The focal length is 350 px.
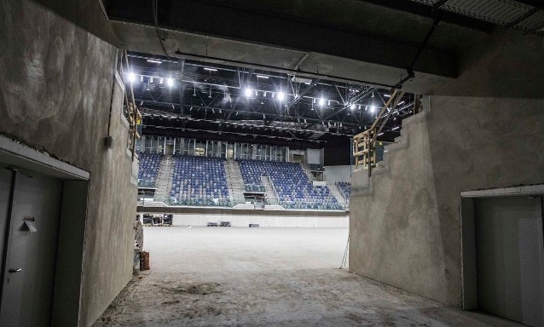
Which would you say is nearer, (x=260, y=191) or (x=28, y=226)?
(x=28, y=226)

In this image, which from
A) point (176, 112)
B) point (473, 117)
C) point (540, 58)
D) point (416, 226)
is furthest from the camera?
point (176, 112)

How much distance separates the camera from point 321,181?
103ft

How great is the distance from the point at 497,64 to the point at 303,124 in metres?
17.2

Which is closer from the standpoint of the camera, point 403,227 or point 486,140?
point 486,140

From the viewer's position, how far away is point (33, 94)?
249cm

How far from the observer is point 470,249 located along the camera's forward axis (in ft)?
16.6

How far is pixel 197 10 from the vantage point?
14.5 ft

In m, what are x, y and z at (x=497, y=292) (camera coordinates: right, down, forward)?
(3.21, 1.83, 4.84)

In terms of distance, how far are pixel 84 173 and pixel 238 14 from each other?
8.78 feet

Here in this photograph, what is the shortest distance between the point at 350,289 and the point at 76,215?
470cm

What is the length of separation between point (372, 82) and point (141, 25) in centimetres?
364

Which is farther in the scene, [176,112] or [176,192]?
[176,192]

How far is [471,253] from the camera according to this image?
507 cm

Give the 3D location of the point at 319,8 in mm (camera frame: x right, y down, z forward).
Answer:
(644, -2096, 4607)

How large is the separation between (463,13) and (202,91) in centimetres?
1523

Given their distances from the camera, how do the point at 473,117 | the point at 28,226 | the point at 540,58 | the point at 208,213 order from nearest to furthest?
the point at 28,226 → the point at 540,58 → the point at 473,117 → the point at 208,213

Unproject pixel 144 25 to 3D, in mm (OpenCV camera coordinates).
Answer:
(-1541, -1678, 4293)

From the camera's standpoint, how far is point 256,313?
494 cm

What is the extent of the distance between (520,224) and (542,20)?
102 inches

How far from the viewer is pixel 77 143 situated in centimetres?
342

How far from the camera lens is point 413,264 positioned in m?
5.94

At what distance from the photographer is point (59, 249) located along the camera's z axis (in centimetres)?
377
